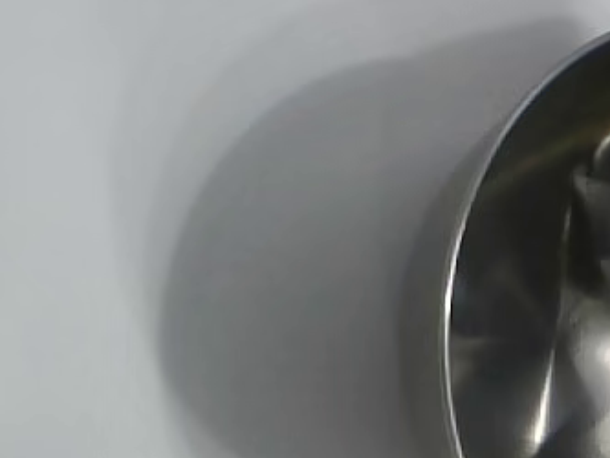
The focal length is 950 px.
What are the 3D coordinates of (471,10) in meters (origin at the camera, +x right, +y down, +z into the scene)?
(0.069, -0.091, 0.397)

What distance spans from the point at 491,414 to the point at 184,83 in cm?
16.9

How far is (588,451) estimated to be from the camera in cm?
36.2

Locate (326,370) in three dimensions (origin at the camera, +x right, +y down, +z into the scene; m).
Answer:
(0.008, 0.054, 0.355)

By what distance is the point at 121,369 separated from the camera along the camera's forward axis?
32.7 centimetres

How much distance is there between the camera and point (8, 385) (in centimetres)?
31.2

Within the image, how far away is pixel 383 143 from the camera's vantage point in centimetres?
37.5

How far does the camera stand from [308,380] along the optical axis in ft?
1.16

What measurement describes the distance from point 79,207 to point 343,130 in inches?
4.16

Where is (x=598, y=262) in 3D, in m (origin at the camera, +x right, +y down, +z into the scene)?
(0.115, 0.013, 0.369)

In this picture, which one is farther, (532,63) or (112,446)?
(532,63)

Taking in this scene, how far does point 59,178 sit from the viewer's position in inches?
12.83

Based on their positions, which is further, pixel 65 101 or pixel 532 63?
pixel 532 63

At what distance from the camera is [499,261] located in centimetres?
35.9

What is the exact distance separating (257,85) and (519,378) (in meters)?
0.15

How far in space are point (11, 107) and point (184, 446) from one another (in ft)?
0.43

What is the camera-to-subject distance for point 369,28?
37.8cm

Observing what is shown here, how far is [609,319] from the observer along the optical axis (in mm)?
371

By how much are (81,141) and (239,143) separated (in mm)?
57

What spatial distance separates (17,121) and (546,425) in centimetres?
22.5
